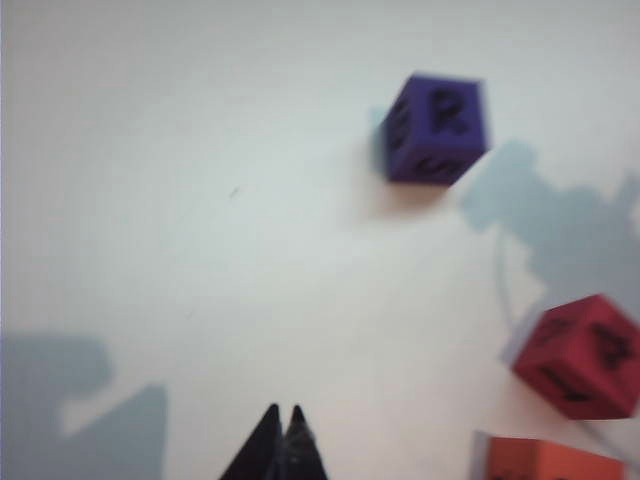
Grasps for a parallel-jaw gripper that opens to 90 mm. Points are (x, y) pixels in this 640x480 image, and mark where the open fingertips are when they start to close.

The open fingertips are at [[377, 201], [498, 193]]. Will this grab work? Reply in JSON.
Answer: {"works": false, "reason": "misses"}

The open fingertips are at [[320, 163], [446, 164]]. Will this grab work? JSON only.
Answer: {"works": false, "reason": "finger_hits_object"}

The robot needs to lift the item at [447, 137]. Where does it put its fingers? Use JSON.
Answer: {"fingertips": [[370, 114], [484, 162]]}

